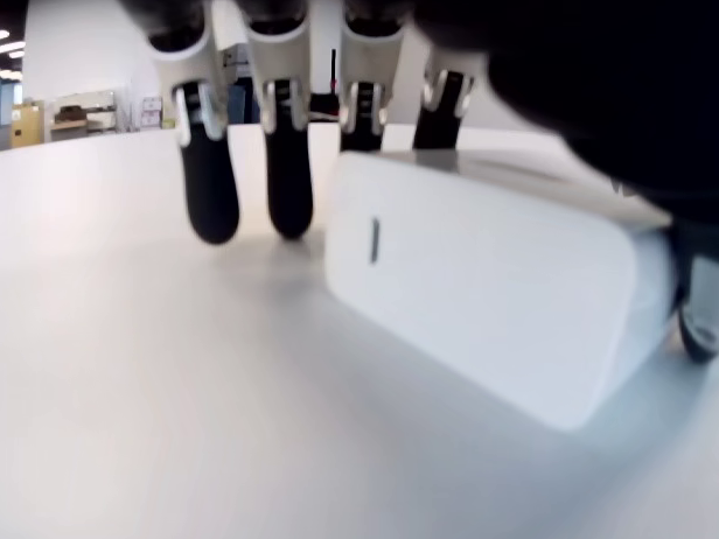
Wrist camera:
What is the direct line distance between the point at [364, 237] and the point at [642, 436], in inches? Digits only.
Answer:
2.5
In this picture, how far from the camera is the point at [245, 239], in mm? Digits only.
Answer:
139
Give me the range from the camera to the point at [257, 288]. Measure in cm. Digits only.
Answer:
10.5
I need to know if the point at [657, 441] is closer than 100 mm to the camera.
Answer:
yes
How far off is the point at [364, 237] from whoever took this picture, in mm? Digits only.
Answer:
94
